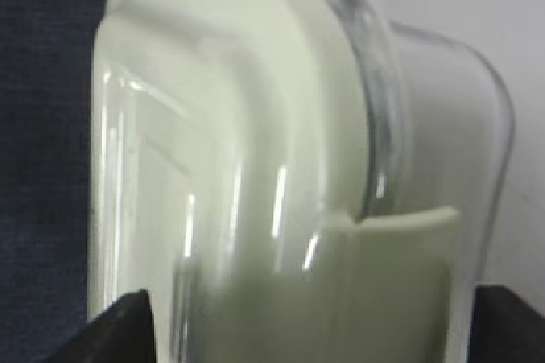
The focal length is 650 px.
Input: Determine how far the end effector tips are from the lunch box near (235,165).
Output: ~38 millimetres.
